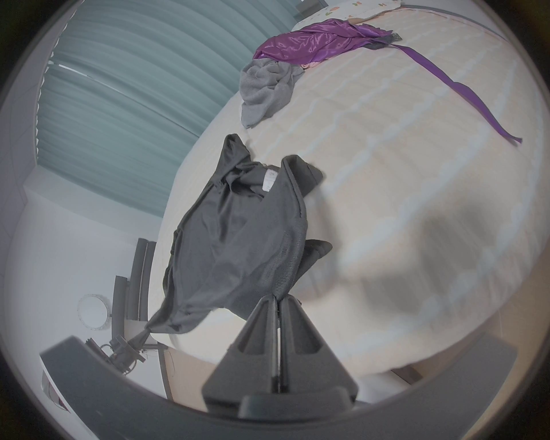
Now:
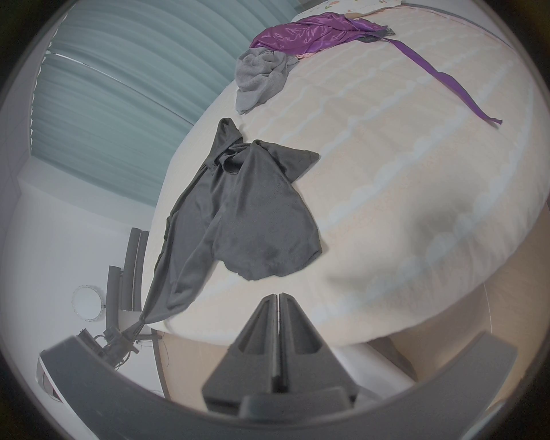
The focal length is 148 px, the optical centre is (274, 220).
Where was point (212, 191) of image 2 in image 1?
[219, 211]
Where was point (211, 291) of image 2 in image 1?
[221, 316]
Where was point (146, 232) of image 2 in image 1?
[153, 242]
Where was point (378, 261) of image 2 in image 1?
[400, 300]
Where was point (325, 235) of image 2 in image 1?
[344, 270]
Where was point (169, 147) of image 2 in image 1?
[175, 159]
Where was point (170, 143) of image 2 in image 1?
[176, 154]
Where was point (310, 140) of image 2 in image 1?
[324, 160]
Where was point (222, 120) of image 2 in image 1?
[228, 137]
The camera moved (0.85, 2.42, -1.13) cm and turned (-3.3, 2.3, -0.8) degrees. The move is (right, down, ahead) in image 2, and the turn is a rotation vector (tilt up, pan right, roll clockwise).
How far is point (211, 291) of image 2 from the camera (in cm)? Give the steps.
Match in image 1: (221, 316)
Lens distortion: too large to triangulate
Depth by eye ≈ 22.4 cm
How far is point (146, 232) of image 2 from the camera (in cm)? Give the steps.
Match in image 1: (153, 242)
Lens distortion: too large to triangulate
Depth by eye ≈ 188.5 cm
